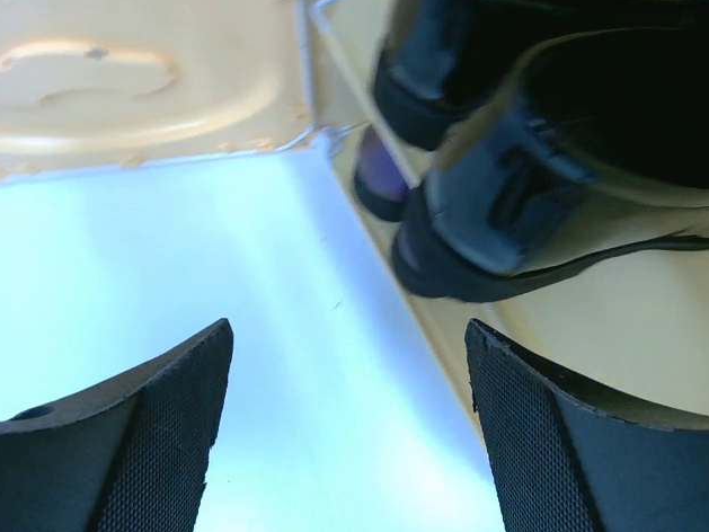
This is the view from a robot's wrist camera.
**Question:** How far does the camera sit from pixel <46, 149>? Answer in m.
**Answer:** 0.363 meters

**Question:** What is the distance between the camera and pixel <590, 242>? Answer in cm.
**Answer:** 17.0 centimeters

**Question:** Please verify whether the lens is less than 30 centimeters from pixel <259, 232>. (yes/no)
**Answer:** No

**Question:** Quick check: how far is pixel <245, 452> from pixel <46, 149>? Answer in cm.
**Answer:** 29.9 centimeters

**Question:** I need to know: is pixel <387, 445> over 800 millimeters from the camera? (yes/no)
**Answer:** No

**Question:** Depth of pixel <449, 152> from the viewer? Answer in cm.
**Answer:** 17.1 centimeters

